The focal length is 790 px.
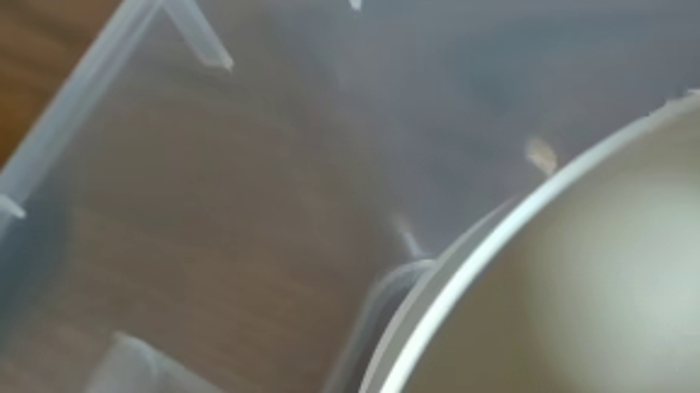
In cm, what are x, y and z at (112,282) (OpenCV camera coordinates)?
(-4.7, 1.7, 15.3)

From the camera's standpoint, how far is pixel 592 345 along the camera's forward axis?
0.130 metres

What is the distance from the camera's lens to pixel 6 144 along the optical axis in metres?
0.356

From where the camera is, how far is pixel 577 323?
0.129m

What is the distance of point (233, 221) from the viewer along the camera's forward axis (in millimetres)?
183

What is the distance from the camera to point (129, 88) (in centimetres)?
15.1

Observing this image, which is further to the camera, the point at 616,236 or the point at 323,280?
the point at 323,280

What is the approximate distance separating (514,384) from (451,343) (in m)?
0.014

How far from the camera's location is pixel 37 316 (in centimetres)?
14.0

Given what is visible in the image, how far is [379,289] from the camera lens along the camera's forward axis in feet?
0.811

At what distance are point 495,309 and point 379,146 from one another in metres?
0.096

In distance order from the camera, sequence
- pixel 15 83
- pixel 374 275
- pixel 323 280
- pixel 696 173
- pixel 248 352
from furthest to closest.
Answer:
1. pixel 15 83
2. pixel 374 275
3. pixel 323 280
4. pixel 248 352
5. pixel 696 173

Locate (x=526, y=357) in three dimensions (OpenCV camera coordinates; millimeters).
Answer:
(29, 26, 127)

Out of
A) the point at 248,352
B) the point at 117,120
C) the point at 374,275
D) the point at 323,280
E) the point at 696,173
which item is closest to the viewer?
the point at 696,173

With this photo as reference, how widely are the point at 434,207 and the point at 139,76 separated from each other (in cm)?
10.7

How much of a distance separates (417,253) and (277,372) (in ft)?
0.211

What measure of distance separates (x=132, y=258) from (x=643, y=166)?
0.097 meters

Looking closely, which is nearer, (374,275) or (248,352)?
(248,352)

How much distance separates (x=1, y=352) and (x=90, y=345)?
1.9 cm

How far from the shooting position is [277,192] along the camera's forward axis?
19.5 cm

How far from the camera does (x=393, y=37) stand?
0.180 m

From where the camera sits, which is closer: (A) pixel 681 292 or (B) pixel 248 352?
(A) pixel 681 292

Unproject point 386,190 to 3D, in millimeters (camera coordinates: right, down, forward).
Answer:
(10, -1, 227)
